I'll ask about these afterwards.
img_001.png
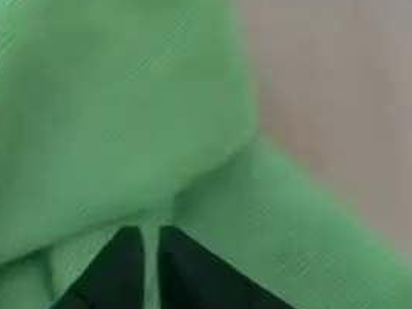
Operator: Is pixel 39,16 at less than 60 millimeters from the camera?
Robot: no
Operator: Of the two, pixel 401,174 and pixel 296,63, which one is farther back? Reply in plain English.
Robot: Pixel 296,63 is further.
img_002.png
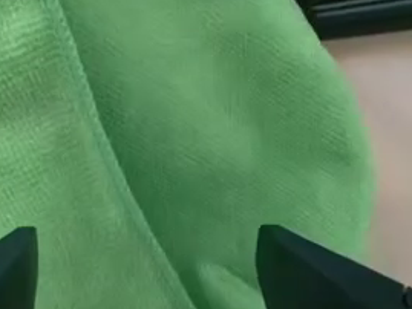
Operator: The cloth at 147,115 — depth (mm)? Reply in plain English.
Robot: Roughly 165 millimeters from the viewpoint.
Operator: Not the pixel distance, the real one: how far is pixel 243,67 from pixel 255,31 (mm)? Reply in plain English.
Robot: It's about 13 millimeters.
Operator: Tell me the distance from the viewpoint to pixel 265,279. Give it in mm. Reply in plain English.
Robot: Its depth is about 105 millimeters.
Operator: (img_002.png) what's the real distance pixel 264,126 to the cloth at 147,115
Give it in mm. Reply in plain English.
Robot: ~44 millimeters
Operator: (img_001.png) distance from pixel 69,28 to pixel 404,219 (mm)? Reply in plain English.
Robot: Looks like 133 millimeters.
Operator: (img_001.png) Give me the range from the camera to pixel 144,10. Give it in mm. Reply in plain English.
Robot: 155 millimeters from the camera.
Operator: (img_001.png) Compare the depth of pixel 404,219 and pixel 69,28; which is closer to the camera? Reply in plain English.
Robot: Should be pixel 69,28.
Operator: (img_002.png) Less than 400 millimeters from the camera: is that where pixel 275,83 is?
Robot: yes
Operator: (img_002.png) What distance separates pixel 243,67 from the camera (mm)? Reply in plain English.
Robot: Approximately 182 millimeters.
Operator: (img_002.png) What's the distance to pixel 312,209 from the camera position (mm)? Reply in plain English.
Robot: That's 192 millimeters.
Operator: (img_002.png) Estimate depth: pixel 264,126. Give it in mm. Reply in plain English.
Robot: 185 millimeters or so.
